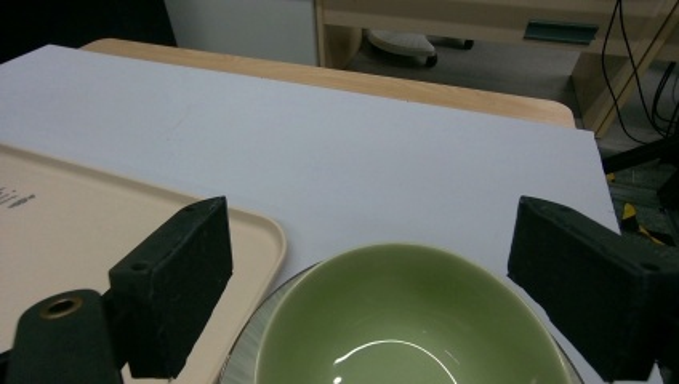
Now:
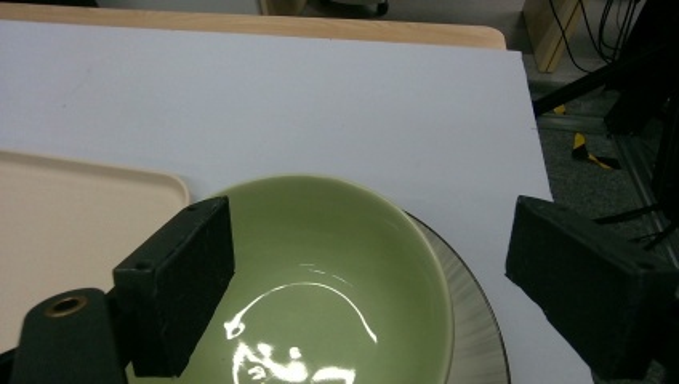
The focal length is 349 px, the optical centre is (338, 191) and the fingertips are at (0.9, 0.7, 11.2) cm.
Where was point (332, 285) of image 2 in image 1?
[417, 343]
